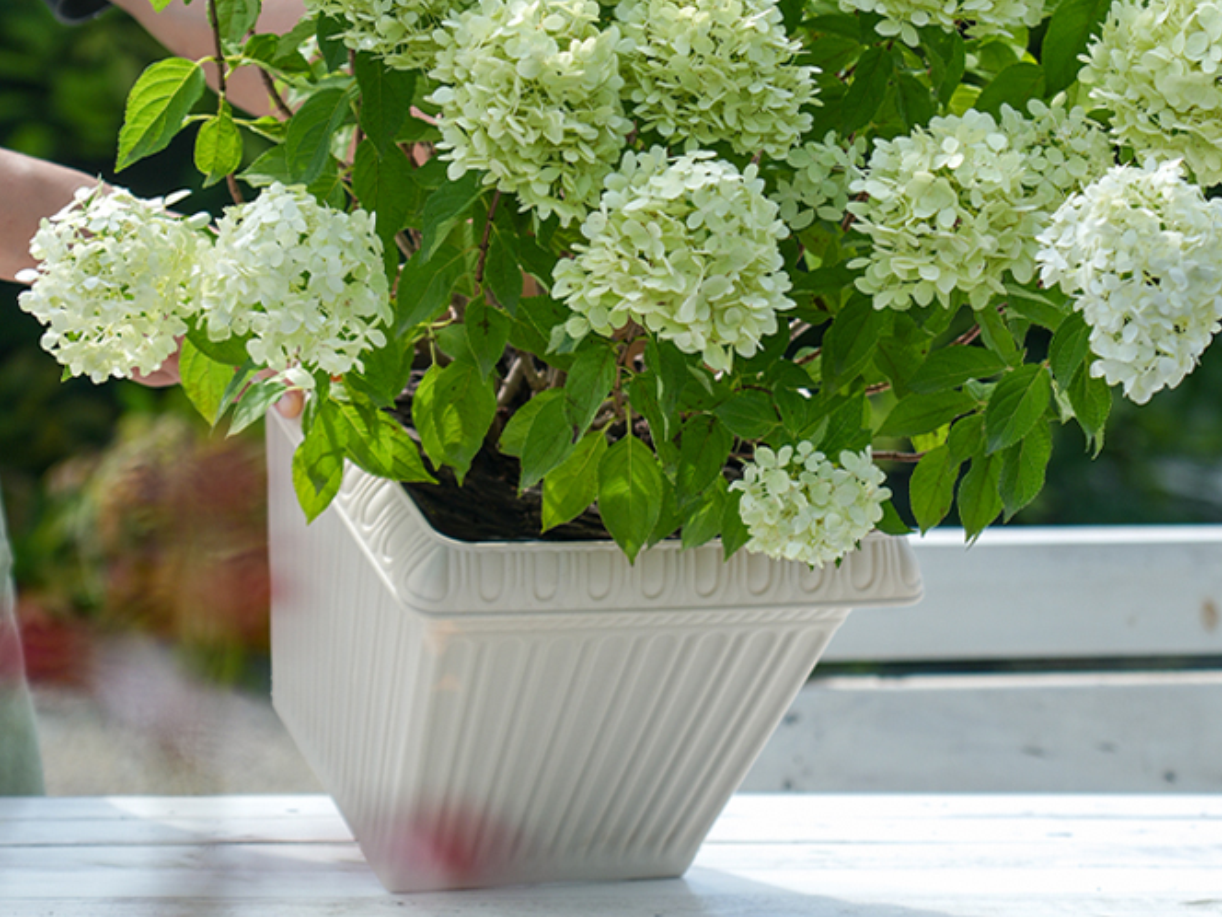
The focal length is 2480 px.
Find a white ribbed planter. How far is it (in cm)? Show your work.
Location: (534, 685)
Endpoints: (275, 674), (915, 597)
Size in pixels = √((915 - 275)² + (674 - 597)²) = 645 px
Physical size ≈ 35.8 cm
Distance from the camera = focal length · physical size / size in pixels = 2480 · 35.8 / 645 = 137.6 cm
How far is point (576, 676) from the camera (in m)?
1.347
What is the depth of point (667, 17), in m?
1.178
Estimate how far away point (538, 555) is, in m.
1.307
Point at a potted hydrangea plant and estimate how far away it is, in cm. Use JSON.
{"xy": [687, 124], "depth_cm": 119.4}
